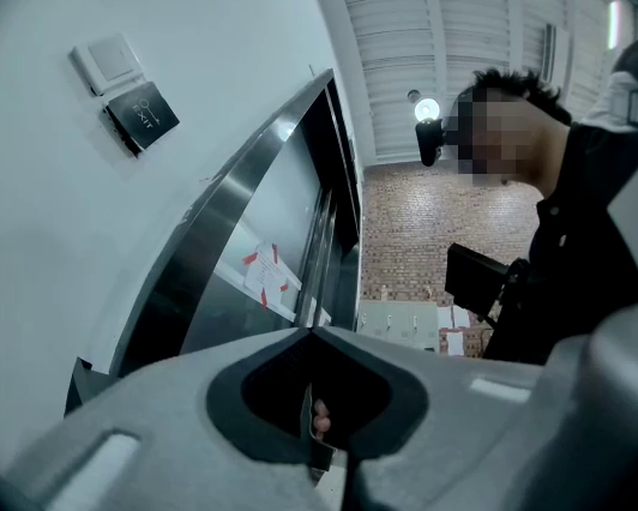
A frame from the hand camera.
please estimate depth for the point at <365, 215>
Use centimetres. approximately 354.7 cm
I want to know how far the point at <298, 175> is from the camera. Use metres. approximately 1.164 m
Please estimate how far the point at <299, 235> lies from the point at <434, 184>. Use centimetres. approximately 403.5 cm
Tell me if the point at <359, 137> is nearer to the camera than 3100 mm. no
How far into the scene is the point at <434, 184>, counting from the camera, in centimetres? approximately 362.0 cm
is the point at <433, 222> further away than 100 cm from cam yes
